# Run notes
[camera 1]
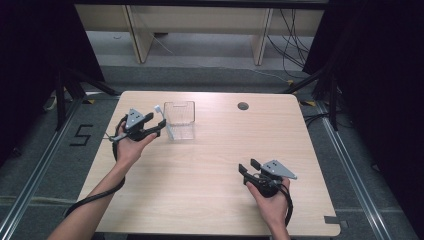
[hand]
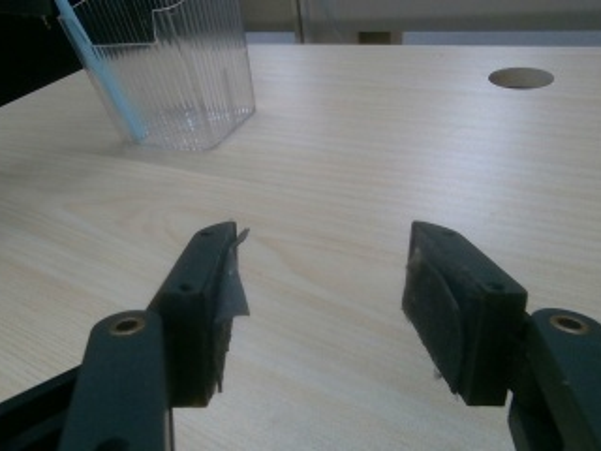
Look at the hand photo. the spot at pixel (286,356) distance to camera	17.5 cm
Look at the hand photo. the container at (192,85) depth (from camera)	28.5 cm
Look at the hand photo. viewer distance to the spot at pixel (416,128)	30.9 cm
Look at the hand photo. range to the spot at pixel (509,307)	7.0 cm
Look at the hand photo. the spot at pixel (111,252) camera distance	24.1 cm
